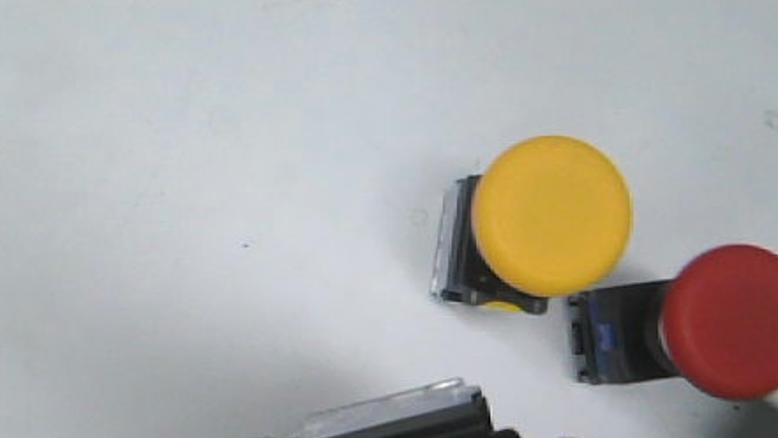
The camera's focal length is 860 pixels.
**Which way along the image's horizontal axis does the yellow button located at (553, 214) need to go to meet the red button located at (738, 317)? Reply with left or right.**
right

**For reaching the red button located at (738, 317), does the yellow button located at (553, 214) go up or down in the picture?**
down

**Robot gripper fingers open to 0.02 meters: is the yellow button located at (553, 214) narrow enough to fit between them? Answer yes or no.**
no

